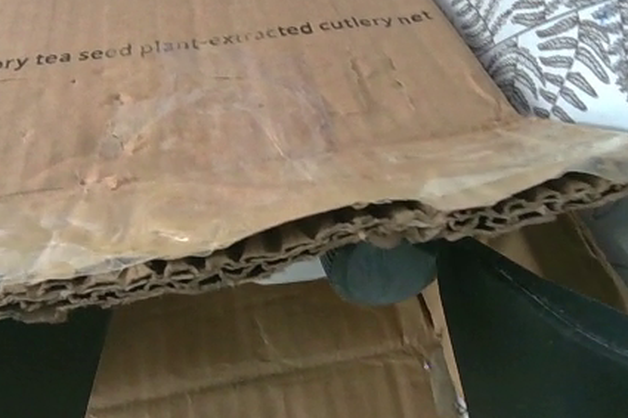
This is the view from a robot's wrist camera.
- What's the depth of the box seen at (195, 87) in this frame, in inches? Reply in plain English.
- Along the camera's viewing axis, the box seen at (195, 87) is 6.5in out.
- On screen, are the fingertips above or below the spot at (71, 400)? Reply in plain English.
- The fingertips appear above the spot at (71, 400) in the 2D image.
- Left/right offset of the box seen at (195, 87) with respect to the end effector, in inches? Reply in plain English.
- The left-right offset of the box seen at (195, 87) with respect to the end effector is 0.9in left.
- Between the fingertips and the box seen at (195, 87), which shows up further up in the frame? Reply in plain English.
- The box seen at (195, 87) is further up in the frame.
